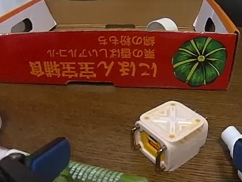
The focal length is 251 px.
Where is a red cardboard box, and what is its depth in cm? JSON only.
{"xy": [104, 60], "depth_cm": 27.1}
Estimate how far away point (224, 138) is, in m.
0.20
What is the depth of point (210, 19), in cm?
37.5
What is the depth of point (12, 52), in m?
0.27
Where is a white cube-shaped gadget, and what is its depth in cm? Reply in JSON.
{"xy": [170, 141], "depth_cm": 16.9}
